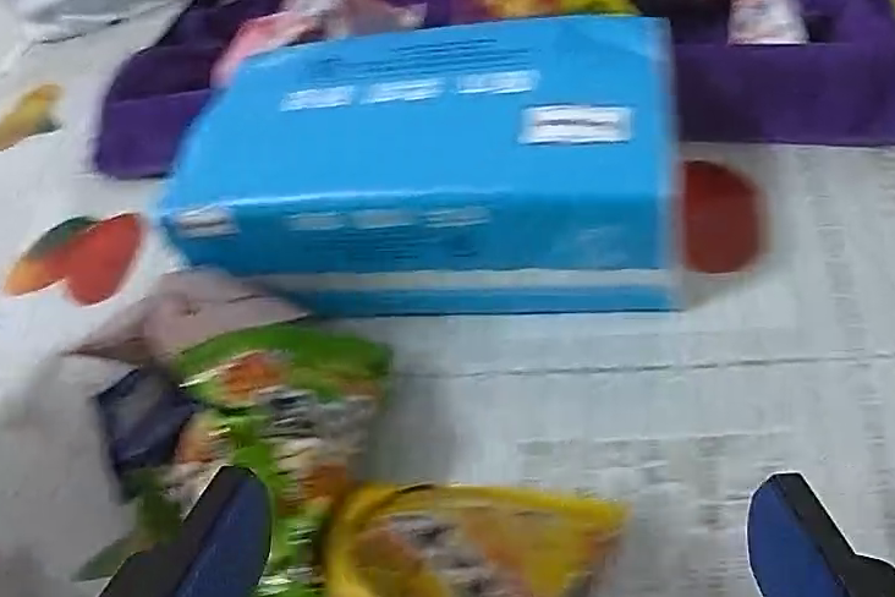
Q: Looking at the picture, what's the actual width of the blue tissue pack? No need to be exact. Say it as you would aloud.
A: Nine centimetres
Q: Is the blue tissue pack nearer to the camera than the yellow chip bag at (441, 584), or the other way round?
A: The yellow chip bag
